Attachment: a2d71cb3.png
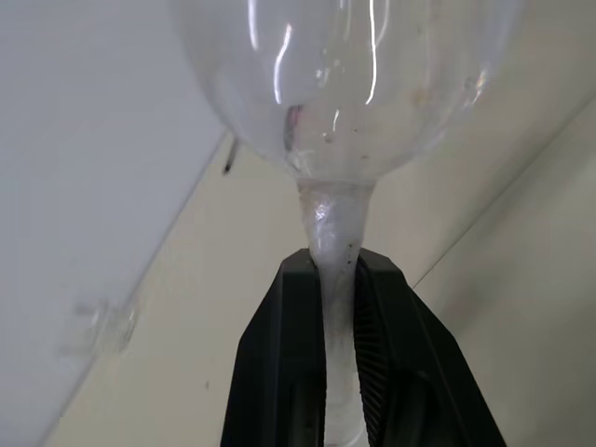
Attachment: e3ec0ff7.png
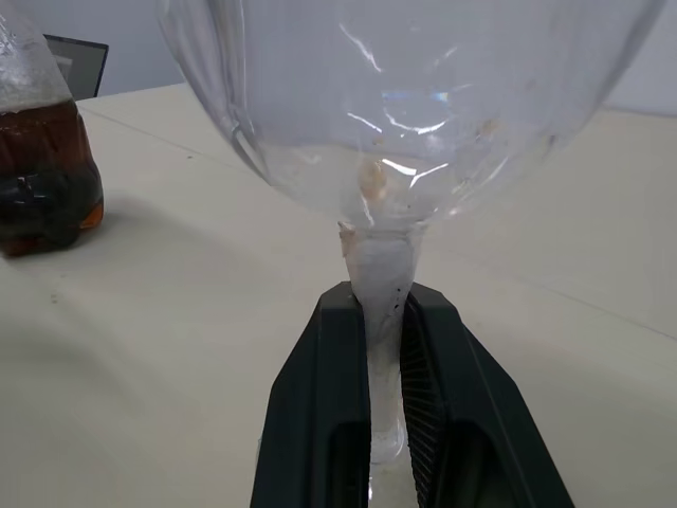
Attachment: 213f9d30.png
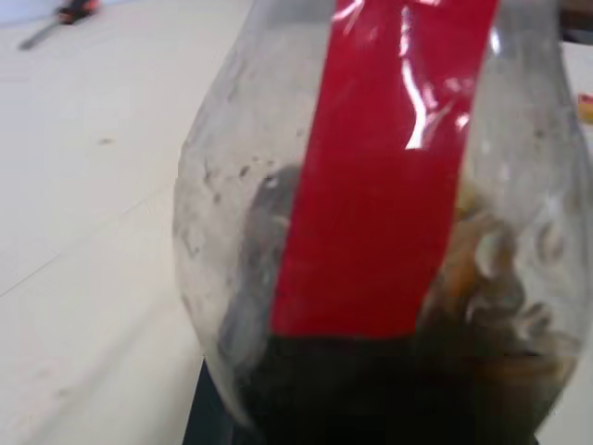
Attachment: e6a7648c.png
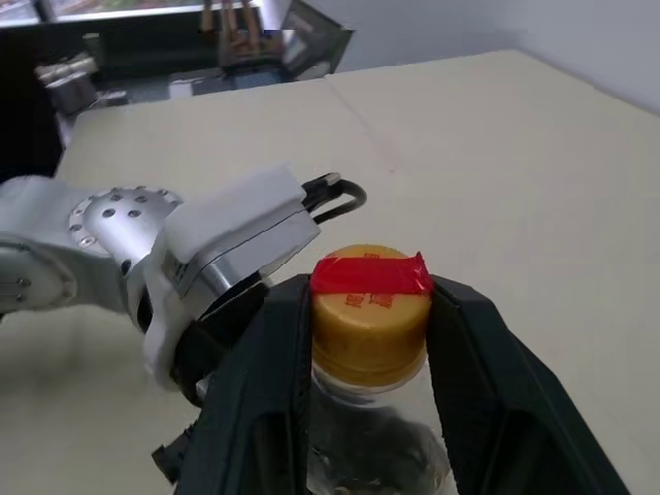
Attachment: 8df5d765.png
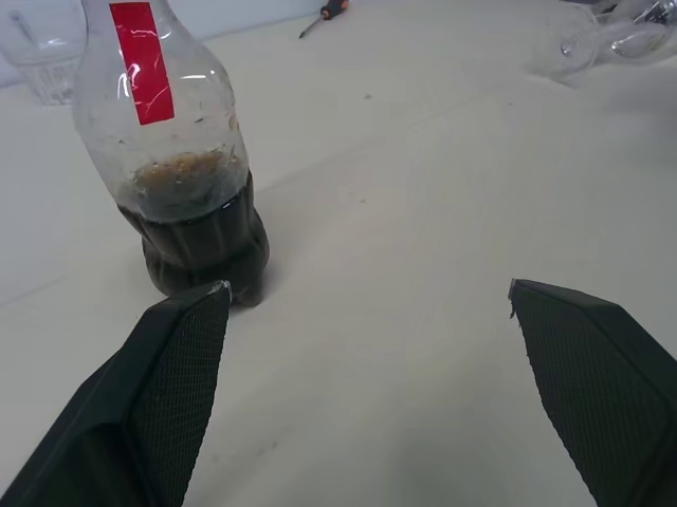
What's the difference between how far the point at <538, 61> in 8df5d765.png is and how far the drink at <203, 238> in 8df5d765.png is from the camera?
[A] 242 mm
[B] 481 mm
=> A
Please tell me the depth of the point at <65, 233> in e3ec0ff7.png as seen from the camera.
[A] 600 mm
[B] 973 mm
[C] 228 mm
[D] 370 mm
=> C
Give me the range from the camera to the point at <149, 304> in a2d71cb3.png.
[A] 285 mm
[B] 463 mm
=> B
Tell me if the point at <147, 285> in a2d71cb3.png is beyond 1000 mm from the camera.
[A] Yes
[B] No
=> B
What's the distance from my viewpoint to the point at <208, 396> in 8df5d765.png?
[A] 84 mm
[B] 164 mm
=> A
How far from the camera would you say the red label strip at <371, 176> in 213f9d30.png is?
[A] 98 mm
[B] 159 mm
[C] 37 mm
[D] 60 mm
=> D
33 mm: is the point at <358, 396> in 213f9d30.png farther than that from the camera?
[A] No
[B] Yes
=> B
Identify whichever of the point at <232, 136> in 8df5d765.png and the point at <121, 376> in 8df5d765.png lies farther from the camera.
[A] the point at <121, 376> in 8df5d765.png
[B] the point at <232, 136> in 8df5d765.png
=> B
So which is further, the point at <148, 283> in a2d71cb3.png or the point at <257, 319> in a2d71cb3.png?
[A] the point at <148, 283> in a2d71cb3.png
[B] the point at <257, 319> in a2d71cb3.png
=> A
